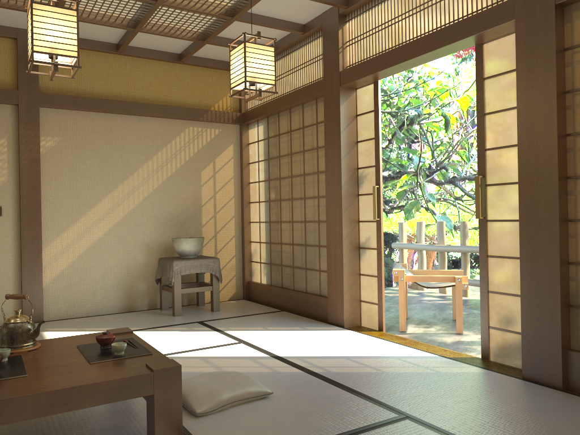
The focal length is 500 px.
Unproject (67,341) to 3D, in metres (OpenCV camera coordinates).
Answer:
(-1.26, 0.71, 2.85)

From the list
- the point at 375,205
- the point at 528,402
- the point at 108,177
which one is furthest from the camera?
the point at 108,177

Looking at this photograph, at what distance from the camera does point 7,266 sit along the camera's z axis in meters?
5.07

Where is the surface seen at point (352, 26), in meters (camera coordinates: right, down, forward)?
(0.57, -1.75, 4.61)

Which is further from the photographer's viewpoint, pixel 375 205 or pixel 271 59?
pixel 375 205

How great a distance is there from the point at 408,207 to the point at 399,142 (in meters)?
1.37

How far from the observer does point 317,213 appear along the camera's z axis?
202 inches

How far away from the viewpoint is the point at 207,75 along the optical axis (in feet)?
20.4

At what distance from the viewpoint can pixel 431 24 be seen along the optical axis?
3806 mm

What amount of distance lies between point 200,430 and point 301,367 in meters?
1.12

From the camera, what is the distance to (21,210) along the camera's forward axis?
507 centimetres

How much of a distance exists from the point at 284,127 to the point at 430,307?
2.81 m

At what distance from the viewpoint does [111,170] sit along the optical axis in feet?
18.4

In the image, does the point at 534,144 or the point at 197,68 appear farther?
the point at 197,68

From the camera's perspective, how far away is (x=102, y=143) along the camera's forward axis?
555 cm

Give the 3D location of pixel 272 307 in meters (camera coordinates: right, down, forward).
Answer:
(-0.20, 1.03, 5.70)

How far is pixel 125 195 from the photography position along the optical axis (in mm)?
5678

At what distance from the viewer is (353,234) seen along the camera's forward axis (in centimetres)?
470

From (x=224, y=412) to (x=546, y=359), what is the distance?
74.8 inches

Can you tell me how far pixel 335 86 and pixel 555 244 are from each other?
251cm

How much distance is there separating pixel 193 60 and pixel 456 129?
234 inches

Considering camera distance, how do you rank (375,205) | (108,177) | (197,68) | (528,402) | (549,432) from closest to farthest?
(549,432) < (528,402) < (375,205) < (108,177) < (197,68)

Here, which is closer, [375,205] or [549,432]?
[549,432]
